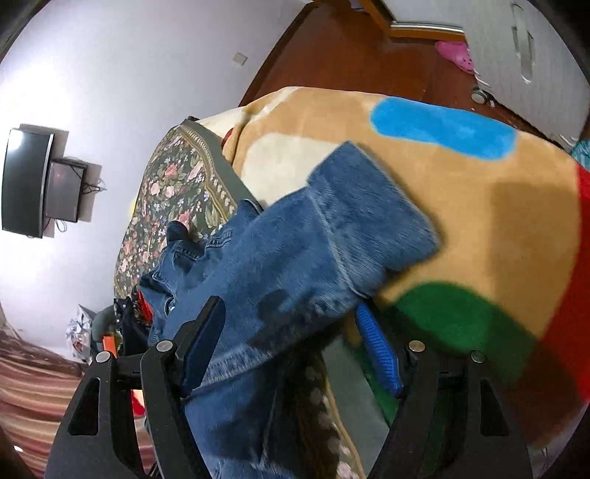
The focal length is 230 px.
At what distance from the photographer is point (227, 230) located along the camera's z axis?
0.26 m

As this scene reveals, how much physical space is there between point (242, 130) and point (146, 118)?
1.34 metres

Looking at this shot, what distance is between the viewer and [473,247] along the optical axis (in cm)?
7.2

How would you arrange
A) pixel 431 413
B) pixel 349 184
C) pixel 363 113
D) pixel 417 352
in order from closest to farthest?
1. pixel 431 413
2. pixel 417 352
3. pixel 349 184
4. pixel 363 113

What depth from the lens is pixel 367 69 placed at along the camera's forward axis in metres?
0.74

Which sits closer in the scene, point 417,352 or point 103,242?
point 417,352

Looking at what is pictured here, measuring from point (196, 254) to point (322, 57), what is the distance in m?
1.31

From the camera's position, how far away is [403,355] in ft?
0.21

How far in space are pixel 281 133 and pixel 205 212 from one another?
0.619 ft

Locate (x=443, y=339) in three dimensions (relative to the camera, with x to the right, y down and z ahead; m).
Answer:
(0.067, 0.041, 0.075)

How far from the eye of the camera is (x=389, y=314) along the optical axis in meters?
0.10

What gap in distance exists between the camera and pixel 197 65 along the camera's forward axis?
1.06 m

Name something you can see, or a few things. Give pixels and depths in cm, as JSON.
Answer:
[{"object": "tan blanket", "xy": [479, 221], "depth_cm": 7.1}, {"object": "sleeve", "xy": [313, 236], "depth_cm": 11.8}]

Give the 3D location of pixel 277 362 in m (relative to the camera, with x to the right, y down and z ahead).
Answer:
(-0.007, 0.073, 0.128)

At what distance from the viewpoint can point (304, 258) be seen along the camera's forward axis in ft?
0.39

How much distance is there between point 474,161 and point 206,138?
0.53 meters

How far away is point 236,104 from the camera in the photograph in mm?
1390

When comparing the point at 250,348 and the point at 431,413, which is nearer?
the point at 431,413
